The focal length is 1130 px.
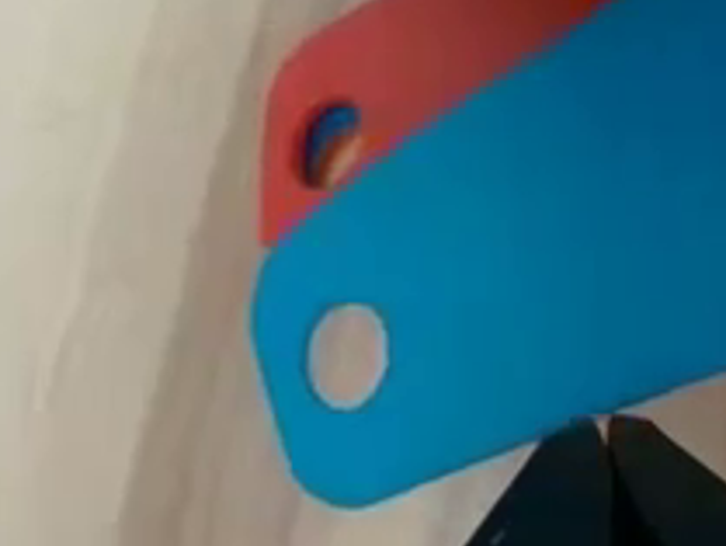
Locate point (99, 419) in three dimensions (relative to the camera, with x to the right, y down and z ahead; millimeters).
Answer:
(-40, 23, 181)

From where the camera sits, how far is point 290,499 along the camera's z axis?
165 millimetres

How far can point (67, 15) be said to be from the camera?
0.689 ft

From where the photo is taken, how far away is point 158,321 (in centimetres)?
18.3

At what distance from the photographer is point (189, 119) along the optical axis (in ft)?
0.633

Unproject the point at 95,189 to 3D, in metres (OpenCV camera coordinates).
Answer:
(-0.044, -0.014, 0.195)

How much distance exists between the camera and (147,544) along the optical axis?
0.171 meters

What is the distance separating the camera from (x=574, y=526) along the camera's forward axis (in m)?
0.078

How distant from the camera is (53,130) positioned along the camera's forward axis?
0.666 ft

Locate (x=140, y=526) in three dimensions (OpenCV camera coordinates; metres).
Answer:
(-0.032, 0.038, 0.173)

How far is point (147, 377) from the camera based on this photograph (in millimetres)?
180

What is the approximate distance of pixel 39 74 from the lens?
20.8 centimetres
